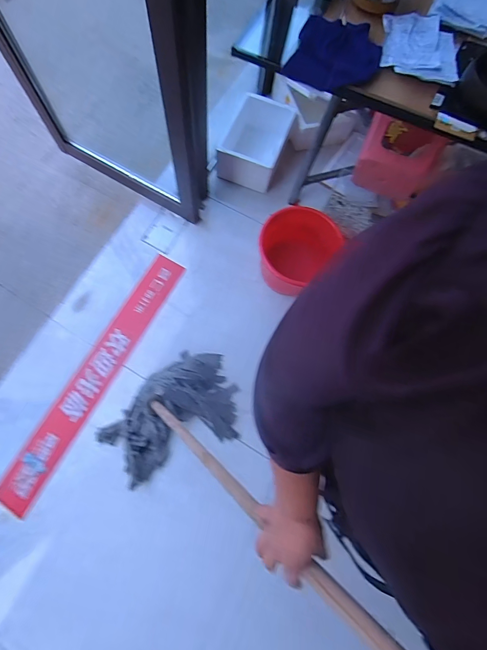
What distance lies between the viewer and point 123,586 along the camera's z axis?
1.30 m

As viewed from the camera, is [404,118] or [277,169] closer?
[404,118]

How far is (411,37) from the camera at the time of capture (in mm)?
768

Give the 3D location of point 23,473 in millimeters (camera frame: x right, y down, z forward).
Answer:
(-763, 460, 1277)

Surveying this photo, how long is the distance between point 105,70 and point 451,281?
2.22 metres

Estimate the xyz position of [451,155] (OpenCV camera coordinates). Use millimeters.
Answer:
(824, -710, 1334)

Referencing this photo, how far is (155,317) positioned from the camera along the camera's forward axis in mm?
1415

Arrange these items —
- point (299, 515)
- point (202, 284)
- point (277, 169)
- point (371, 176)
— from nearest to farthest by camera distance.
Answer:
point (299, 515) < point (371, 176) < point (202, 284) < point (277, 169)

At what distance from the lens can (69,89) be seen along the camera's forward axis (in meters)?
1.54

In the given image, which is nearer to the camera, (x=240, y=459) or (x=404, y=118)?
(x=404, y=118)

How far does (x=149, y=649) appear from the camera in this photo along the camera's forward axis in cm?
128.4

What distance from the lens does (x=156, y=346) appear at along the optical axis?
1400mm

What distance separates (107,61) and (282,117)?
1.12 meters

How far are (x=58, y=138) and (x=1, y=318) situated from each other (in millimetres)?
839

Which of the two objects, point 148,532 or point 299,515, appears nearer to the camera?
point 299,515

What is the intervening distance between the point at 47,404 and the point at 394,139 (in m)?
1.92

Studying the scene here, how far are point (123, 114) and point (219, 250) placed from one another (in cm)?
107.5

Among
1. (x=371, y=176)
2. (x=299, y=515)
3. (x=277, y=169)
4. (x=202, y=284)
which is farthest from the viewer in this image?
(x=277, y=169)

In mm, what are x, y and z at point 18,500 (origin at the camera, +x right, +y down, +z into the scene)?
(-765, 536, 1268)

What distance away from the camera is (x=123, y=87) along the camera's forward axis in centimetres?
167.0

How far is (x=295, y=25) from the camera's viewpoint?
0.87 meters

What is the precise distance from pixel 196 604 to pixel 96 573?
33.1cm

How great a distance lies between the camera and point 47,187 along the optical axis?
1591 mm
